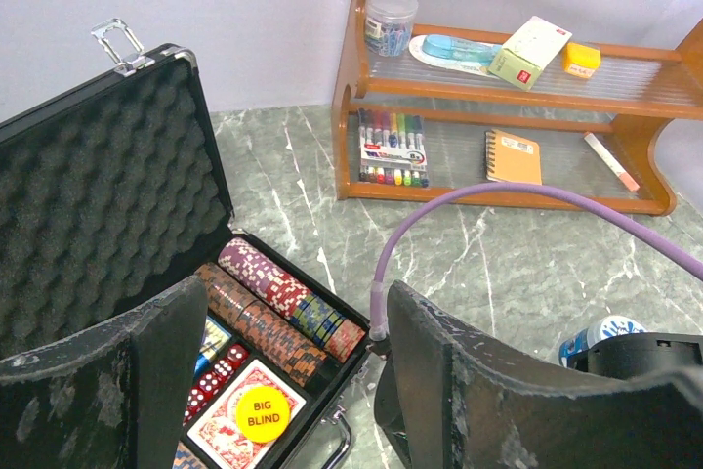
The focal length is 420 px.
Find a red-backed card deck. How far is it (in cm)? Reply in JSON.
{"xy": [229, 448], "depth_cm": 36.9}
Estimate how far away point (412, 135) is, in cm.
62.1
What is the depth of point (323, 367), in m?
0.412
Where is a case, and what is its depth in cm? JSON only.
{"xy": [68, 212], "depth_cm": 33.2}
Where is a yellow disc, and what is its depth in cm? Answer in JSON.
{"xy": [264, 412], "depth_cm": 38.1}
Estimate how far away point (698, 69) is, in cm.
56.4
